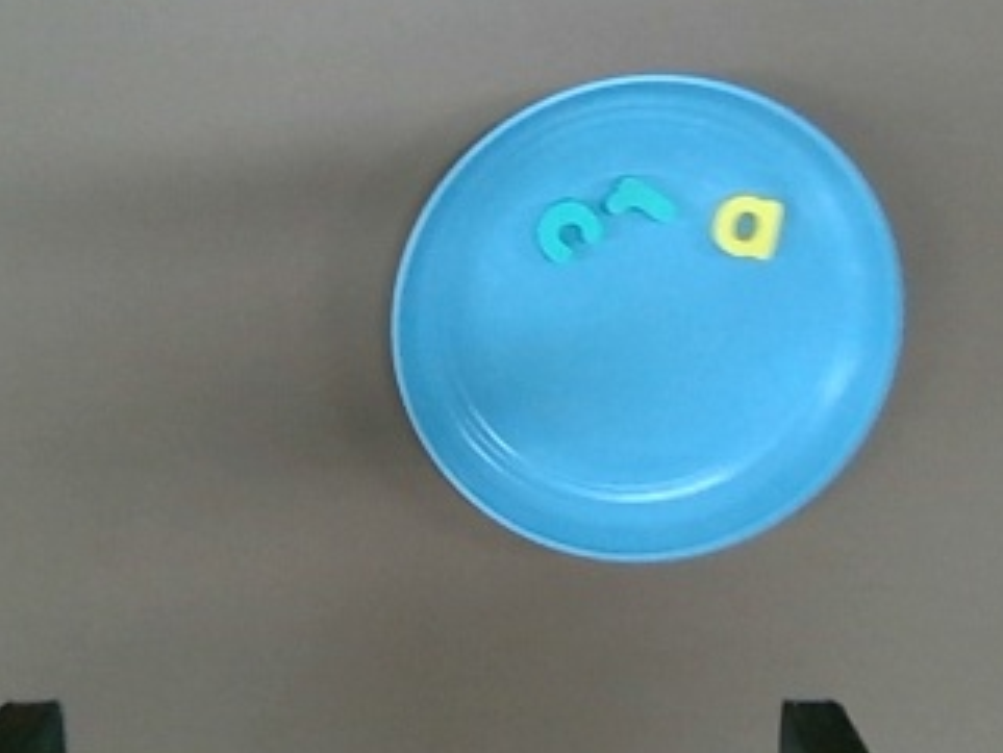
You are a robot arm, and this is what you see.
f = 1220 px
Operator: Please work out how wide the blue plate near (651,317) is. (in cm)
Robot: About 19.7 cm.
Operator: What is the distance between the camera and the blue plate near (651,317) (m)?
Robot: 0.484 m.
